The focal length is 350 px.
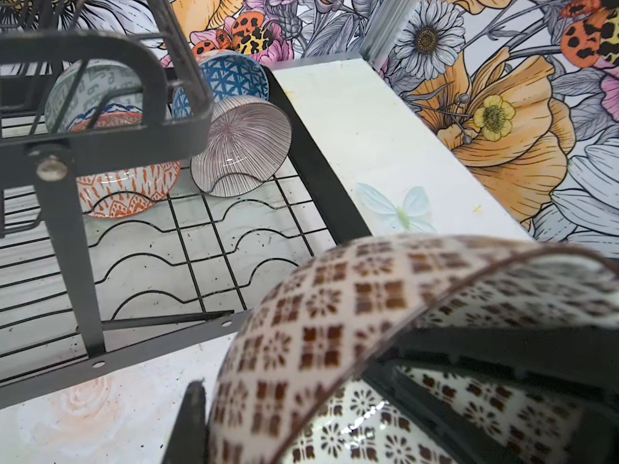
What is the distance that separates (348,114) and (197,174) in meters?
0.296

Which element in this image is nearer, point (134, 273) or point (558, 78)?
point (134, 273)

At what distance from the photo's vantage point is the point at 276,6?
1.696 ft

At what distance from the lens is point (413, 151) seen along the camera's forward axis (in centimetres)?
57.6

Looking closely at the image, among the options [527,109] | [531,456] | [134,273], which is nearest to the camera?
[531,456]

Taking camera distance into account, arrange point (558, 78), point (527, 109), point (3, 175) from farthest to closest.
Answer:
1. point (527, 109)
2. point (558, 78)
3. point (3, 175)

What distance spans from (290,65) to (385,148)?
22.1 cm

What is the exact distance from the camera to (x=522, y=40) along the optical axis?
0.564m

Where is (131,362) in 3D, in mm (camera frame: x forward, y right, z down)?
(256, -136, 94)

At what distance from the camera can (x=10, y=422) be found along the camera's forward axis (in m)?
0.229

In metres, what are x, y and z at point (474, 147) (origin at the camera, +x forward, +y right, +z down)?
(0.662, 0.261, -0.134)

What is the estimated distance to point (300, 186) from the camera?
42.3 cm

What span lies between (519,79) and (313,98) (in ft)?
0.948

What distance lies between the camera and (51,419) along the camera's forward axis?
9.50 inches

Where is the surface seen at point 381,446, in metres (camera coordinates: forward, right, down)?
(0.140, 0.023, 0.069)

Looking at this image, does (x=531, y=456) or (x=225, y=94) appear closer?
(x=531, y=456)

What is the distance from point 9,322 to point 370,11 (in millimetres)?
691

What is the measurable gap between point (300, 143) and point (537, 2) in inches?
14.91

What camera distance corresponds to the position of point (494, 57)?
595mm

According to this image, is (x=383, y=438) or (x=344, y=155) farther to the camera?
(x=344, y=155)

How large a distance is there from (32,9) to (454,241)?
46.4 cm

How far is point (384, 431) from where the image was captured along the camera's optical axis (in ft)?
0.463

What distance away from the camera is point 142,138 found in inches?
3.96
